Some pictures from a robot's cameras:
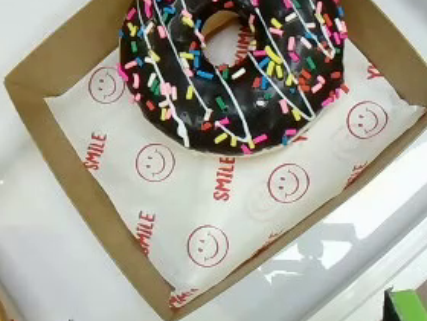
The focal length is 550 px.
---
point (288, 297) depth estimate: 22.5cm
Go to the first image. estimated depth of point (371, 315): 20.8cm
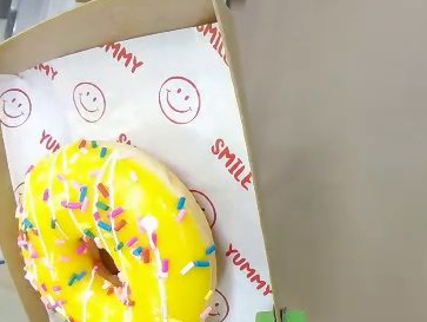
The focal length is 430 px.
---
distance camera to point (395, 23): 35.1cm
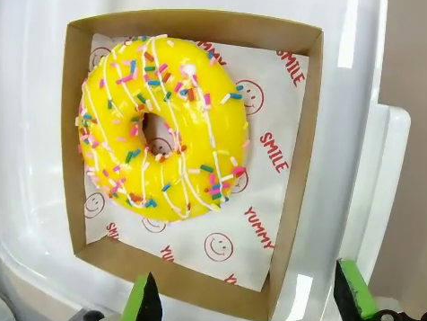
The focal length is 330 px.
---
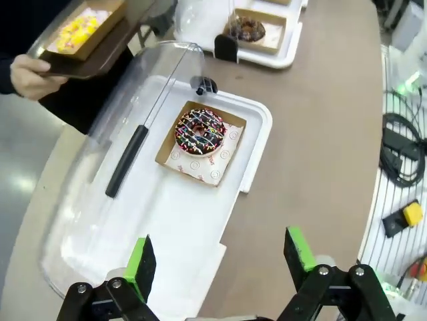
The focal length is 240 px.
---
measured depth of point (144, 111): 30.4cm
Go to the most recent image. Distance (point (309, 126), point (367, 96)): 19.3cm
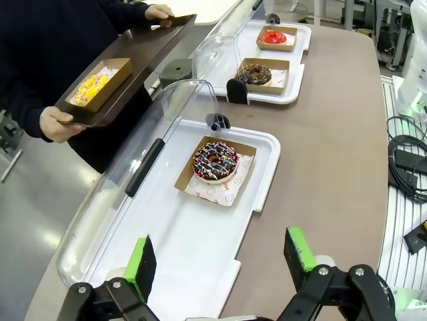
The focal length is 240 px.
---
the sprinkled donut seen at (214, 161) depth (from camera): 49.7cm
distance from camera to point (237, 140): 53.9cm
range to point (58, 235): 156.2cm
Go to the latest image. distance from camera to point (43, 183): 189.1cm
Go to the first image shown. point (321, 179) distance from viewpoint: 22.4cm
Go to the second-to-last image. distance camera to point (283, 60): 49.8cm
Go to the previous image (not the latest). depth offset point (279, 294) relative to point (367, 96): -10.7cm
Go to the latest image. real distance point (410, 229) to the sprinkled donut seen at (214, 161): 55.9cm
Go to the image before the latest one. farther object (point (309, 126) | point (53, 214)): point (309, 126)
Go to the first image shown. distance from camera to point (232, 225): 23.0cm
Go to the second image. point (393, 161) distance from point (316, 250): 10.7cm
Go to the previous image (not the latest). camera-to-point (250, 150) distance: 45.2cm
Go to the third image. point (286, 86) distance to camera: 15.2cm
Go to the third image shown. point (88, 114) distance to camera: 15.4cm
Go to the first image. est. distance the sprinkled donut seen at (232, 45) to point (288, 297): 10.7cm
